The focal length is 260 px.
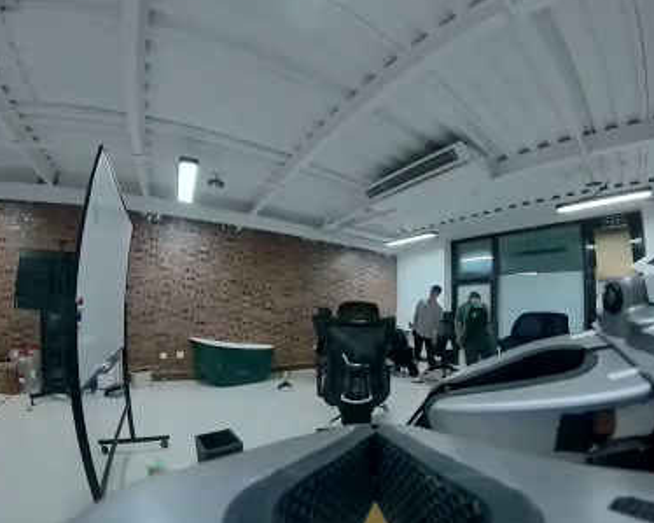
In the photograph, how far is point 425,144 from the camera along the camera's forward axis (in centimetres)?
271.4

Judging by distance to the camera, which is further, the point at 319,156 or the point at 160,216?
the point at 160,216

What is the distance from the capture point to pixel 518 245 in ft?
13.696

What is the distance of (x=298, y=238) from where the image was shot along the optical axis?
5.071m

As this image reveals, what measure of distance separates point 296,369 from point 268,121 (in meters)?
3.918

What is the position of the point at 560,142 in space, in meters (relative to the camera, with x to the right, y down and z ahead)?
(2.403, -1.391, 2.104)

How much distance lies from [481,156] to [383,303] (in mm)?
4014

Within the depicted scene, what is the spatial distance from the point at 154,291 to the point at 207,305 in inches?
32.18

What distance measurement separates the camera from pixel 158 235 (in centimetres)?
385.0

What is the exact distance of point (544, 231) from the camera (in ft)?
12.328

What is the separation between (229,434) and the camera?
540 mm

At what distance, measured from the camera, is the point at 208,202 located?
14.350 feet

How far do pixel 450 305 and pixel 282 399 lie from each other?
387.7 centimetres

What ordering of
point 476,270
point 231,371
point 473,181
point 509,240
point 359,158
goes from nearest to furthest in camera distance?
point 473,181 < point 359,158 < point 231,371 < point 509,240 < point 476,270

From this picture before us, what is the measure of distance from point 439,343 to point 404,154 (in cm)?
307.3

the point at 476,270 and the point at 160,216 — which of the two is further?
the point at 476,270

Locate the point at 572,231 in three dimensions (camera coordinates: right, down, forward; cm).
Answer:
(402.7, -65.4, 331.6)

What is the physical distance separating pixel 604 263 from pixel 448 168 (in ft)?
10.321

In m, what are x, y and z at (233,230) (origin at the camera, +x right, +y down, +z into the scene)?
(-1.576, -0.546, 4.477)

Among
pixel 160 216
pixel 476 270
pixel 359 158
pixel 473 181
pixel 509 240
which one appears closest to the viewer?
pixel 473 181

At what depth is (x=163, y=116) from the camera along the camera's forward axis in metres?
2.400

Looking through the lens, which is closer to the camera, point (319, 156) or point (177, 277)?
point (319, 156)

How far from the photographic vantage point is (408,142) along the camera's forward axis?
2.718 metres
